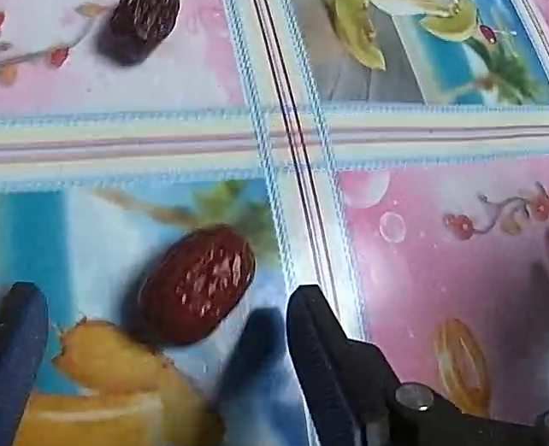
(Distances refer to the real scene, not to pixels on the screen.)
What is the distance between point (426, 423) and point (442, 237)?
0.302 feet

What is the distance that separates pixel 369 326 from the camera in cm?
14.5

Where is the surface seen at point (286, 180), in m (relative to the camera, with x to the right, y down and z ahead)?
(0.003, -0.012, 0.149)

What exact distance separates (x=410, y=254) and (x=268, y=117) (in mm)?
59

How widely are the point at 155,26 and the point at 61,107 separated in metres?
0.035

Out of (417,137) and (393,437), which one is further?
(417,137)

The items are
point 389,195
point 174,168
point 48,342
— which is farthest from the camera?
point 389,195

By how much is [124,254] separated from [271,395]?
0.052m

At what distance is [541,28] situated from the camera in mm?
220

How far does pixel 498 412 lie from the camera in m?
0.152

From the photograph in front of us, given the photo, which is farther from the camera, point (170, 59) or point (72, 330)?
point (170, 59)

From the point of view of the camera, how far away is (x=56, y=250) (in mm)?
122

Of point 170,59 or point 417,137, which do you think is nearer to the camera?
point 170,59

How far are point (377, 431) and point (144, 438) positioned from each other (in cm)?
6.3

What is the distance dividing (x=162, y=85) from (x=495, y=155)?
0.397 ft

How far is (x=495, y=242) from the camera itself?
169 mm

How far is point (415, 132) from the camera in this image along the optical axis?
6.72 inches

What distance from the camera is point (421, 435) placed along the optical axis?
0.076 metres

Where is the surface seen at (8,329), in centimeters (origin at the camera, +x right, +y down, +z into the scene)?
(-4.9, 2.2, 9.0)

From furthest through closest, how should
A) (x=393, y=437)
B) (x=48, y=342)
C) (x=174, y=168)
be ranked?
(x=174, y=168), (x=48, y=342), (x=393, y=437)

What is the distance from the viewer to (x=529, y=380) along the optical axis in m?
0.159

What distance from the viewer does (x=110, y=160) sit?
0.133 metres

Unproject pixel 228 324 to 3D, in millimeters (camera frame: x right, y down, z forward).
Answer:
(-11, 26, 132)
